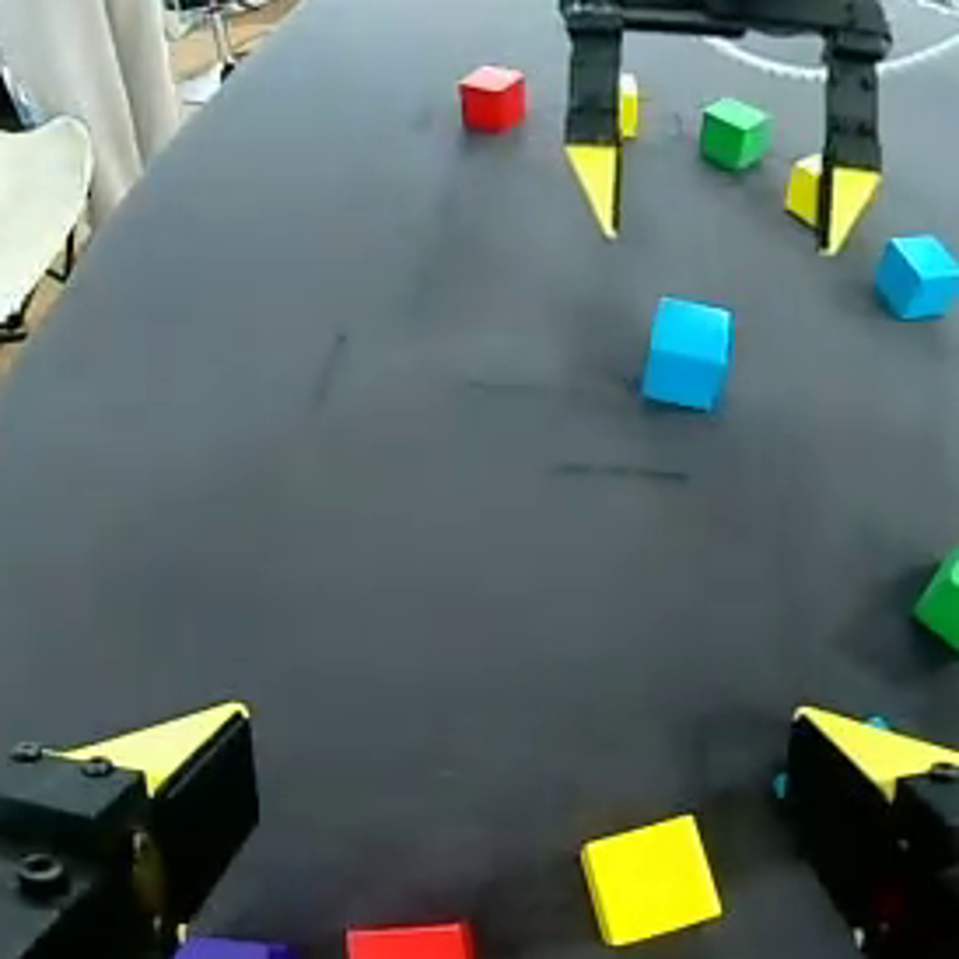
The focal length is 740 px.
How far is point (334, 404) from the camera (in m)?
0.30
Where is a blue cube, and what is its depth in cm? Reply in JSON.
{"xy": [687, 355], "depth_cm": 27.3}
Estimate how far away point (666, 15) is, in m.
0.26
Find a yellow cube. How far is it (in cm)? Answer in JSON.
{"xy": [649, 880], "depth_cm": 16.7}
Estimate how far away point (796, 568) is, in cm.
25.2
